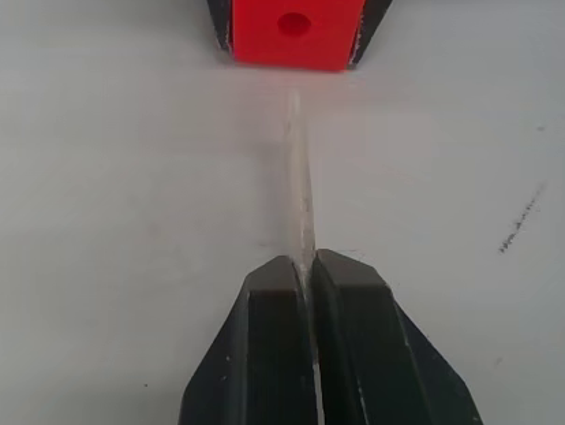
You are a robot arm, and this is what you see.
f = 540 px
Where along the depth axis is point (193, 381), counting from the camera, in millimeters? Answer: 69 mm.
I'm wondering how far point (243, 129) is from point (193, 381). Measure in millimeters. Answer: 71 mm
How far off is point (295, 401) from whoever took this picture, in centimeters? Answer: 6.1 cm from the camera.
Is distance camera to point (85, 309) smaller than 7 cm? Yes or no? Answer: no
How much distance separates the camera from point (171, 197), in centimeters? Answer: About 11.8 cm from the camera.
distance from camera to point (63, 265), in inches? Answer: Somewhere near 4.3 in.
